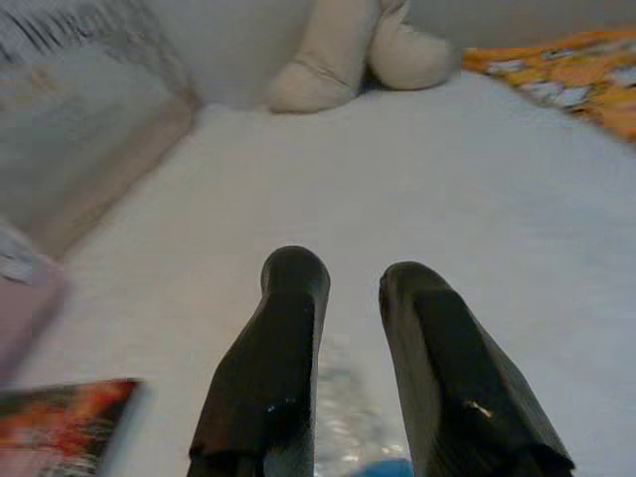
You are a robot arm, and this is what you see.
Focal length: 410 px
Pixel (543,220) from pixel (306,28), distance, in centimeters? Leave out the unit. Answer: 82.0
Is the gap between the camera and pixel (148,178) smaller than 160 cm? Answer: yes
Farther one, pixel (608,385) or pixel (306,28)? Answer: pixel (306,28)
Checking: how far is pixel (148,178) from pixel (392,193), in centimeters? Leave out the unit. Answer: 50.7
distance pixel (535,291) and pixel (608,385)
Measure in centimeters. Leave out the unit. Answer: 10.3
